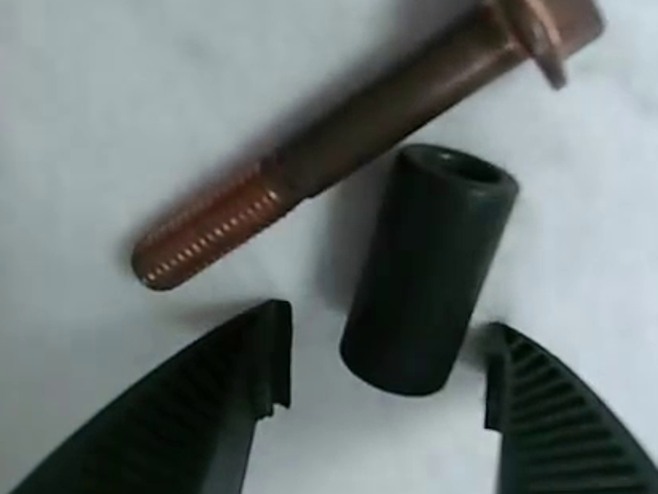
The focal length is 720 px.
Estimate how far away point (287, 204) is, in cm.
12.1
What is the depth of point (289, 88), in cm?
11.9
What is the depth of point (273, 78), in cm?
11.8
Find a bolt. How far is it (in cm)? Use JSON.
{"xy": [365, 128], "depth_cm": 11.3}
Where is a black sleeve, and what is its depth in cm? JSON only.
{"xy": [427, 265], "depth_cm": 11.7}
